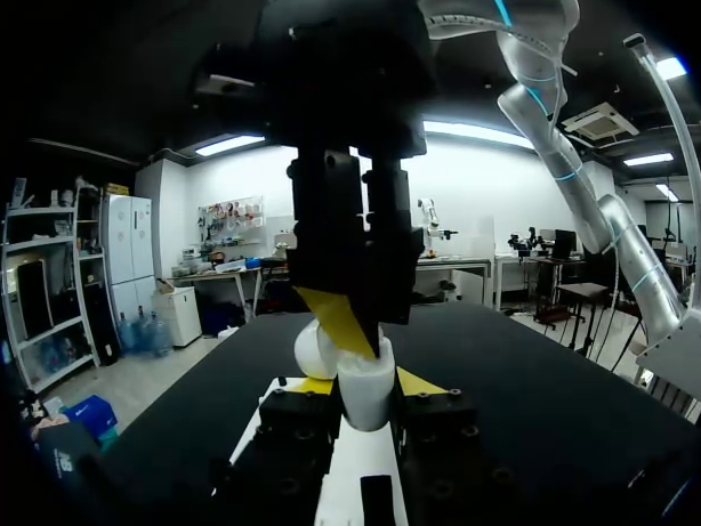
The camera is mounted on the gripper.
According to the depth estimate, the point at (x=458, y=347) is 39 centimetres from the camera.
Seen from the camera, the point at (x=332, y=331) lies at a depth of 9 centimetres.
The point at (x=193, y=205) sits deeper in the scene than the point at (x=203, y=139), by 48 centimetres.
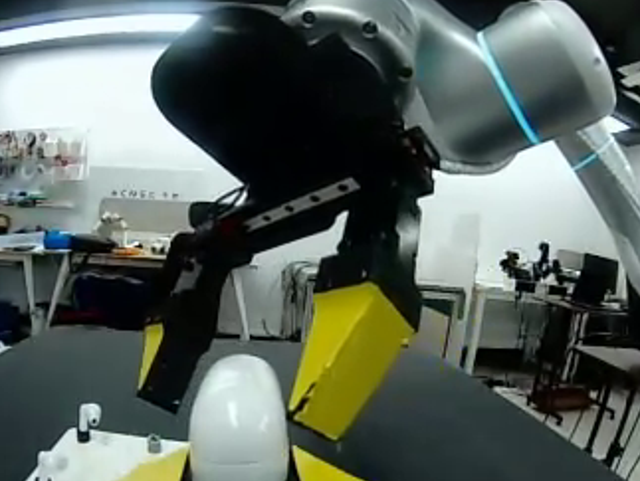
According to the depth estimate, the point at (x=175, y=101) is 17 centimetres from the camera.
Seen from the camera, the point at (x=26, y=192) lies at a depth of 272 centimetres.
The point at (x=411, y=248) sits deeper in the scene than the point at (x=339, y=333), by 2 centimetres.
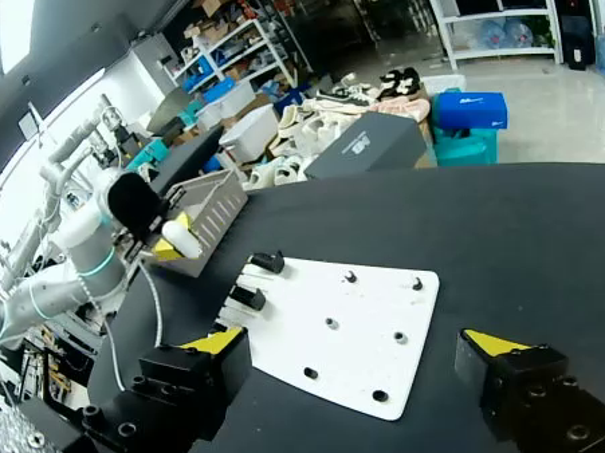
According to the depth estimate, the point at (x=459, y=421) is 17 centimetres from the camera.
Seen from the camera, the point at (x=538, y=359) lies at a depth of 5 centimetres.
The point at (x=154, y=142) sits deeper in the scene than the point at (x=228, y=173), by 137 centimetres.
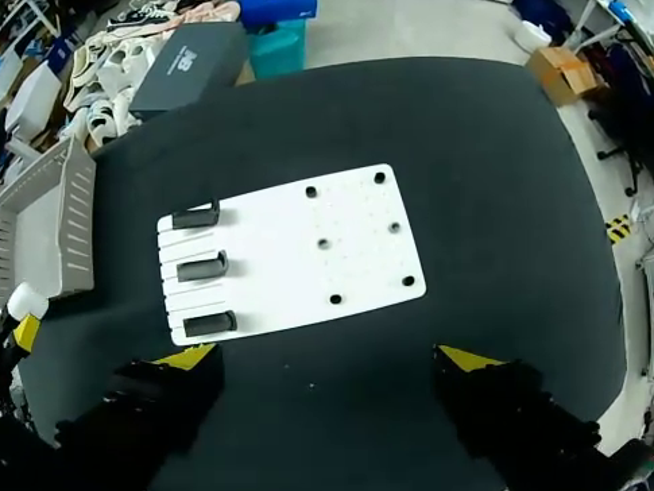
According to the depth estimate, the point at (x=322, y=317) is 29 centimetres from the camera.
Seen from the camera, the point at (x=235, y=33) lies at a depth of 56 centimetres.
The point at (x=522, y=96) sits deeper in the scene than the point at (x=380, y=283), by 6 centimetres.
